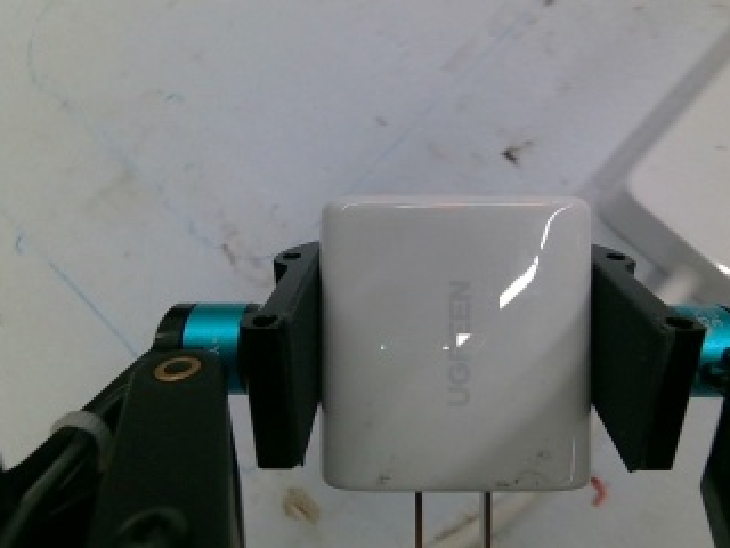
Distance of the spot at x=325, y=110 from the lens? 222 millimetres.
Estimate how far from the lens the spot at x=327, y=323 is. 91 millimetres.
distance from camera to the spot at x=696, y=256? 163 millimetres.
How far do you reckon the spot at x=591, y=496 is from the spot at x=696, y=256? 95 millimetres.
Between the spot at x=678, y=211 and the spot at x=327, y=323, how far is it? 141 millimetres.
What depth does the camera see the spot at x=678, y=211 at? 164 millimetres.
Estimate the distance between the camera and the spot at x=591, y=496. 176 millimetres.
